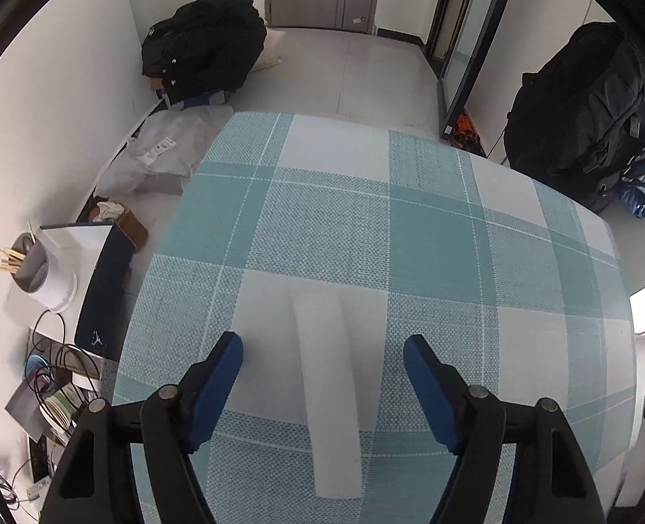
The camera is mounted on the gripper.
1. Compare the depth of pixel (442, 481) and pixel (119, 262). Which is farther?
pixel (119, 262)
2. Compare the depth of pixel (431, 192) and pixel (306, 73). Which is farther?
pixel (306, 73)
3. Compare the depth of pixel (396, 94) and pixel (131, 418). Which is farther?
pixel (396, 94)
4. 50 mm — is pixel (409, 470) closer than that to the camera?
No
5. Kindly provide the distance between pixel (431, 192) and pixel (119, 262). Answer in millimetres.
540
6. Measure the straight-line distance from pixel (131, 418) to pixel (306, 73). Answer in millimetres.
1379
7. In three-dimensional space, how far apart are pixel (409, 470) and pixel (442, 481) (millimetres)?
23
